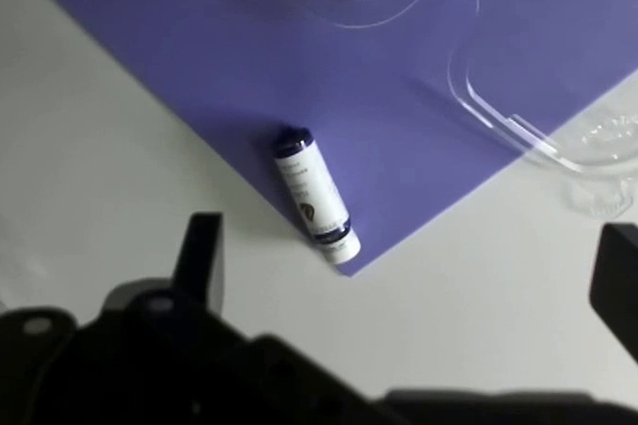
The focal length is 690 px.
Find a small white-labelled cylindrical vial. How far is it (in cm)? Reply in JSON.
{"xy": [298, 154], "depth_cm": 36.6}
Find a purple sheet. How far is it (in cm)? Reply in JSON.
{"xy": [252, 68], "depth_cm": 37.1}
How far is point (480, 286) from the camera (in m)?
0.413
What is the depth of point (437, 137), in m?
0.375
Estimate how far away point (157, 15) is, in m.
0.366
